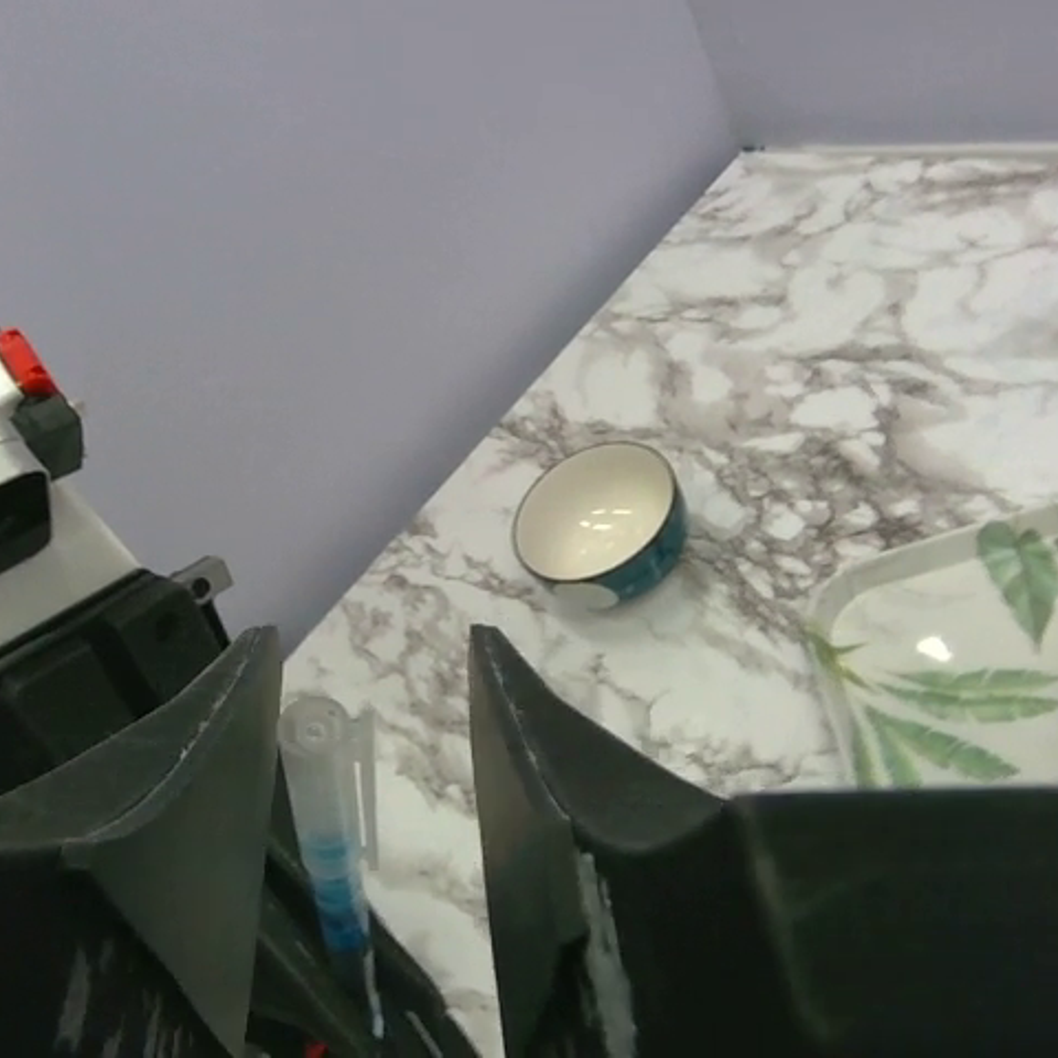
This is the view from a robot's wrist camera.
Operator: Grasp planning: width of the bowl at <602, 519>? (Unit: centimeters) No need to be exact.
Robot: Maybe 11 centimeters.
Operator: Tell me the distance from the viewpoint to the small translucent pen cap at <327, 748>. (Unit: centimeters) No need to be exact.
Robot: The camera is 13 centimeters from the small translucent pen cap at <327, 748>.
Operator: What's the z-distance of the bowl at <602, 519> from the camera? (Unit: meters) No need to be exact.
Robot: About 0.60 meters from the camera.
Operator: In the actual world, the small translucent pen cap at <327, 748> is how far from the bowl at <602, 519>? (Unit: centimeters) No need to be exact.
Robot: roughly 49 centimeters
